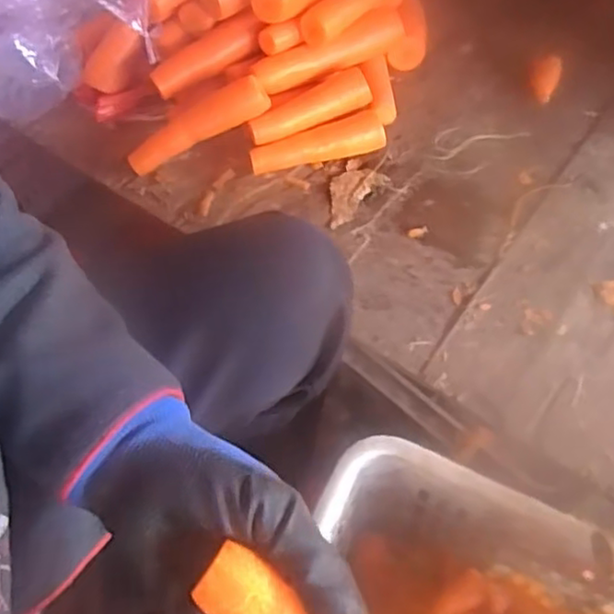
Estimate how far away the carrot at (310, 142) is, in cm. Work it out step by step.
Opposite edges: (251, 170), (384, 126)
Real size ≈ 15.0 cm
Size in pixels = √((384 - 251)² + (170 - 126)²) = 140 px
Focal length ≈ 650 px
Depth = focal length · real size / size in pixels = 650 · 15.0 / 140 = 69.6 cm
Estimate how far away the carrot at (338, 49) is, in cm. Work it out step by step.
Opposite edges: (258, 85), (403, 23)
Real size ≈ 17.5 cm
Size in pixels = √((403 - 258)² + (85 - 23)²) = 158 px
Depth = focal length · real size / size in pixels = 650 · 17.5 / 158 = 72.0 cm
